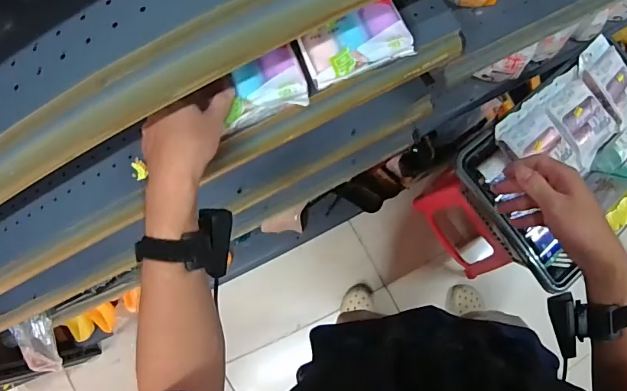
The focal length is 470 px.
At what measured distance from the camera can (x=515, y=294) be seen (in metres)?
1.40

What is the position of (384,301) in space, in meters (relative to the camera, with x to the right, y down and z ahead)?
(0.220, 0.338, 1.457)

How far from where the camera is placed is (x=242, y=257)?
4.612ft

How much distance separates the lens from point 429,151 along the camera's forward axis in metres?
1.26

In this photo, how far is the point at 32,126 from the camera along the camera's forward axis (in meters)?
0.29

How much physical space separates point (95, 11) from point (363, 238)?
4.180 feet

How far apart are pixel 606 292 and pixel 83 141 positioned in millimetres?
486

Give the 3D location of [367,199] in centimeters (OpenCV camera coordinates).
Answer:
(15.7, 1.1, 136.2)

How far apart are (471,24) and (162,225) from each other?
1.916 feet

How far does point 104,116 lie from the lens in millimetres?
313

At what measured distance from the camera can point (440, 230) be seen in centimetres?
141.2

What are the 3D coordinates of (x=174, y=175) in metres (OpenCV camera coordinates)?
(-0.126, -0.016, 0.417)

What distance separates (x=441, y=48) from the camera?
1.785 ft

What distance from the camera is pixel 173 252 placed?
16.51 inches

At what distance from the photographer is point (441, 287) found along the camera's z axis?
4.842 ft

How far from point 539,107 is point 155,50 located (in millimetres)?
759
